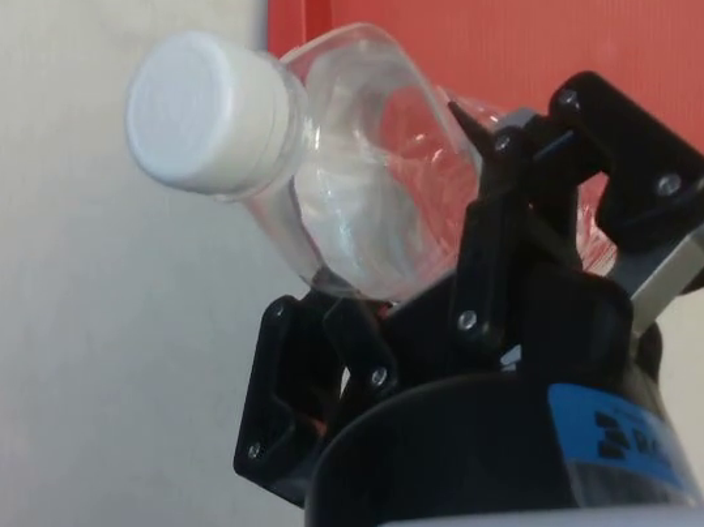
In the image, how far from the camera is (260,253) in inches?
19.72

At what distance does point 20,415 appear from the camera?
1.713 feet

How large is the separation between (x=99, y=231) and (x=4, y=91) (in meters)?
0.10

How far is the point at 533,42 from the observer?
0.48 meters

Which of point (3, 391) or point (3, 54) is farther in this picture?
point (3, 391)

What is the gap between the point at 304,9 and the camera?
1.481 ft

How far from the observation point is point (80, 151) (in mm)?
493

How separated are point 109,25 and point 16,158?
10.1 cm

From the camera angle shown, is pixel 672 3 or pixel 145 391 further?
pixel 145 391

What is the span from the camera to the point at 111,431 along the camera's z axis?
52.2cm

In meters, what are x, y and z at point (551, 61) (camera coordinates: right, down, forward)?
(0.118, -0.119, 0.477)

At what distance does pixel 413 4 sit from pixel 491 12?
46mm

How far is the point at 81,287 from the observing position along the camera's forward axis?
0.51 m

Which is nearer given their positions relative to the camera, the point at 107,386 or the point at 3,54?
the point at 3,54

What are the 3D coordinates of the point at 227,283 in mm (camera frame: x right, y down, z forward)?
(-79, 13, 505)

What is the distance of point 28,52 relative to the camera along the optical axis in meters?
0.48

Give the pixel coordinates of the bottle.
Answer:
(304,154)

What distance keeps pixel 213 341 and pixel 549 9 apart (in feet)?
0.94
